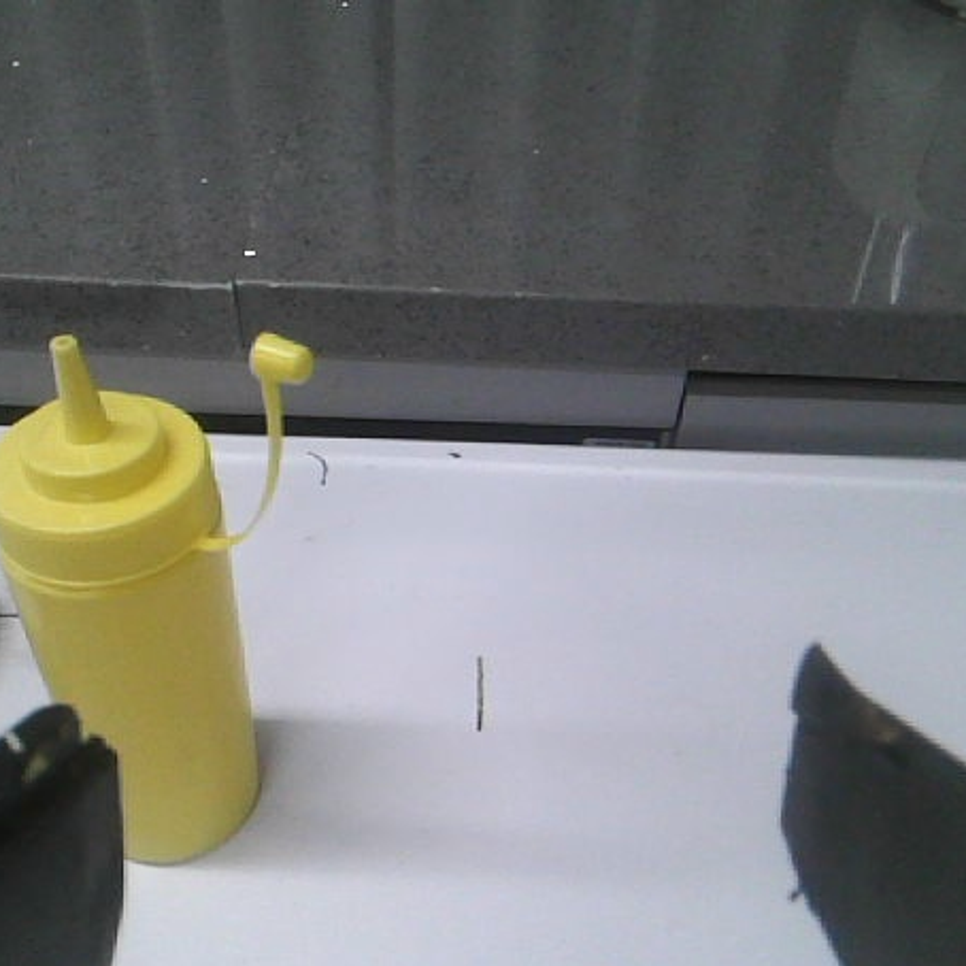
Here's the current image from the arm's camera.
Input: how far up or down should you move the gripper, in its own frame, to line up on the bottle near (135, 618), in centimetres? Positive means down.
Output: 6.4
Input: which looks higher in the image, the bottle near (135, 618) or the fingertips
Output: the bottle near (135, 618)
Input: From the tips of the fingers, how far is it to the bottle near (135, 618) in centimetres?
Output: 19.1
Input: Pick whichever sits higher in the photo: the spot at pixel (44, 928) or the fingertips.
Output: the fingertips
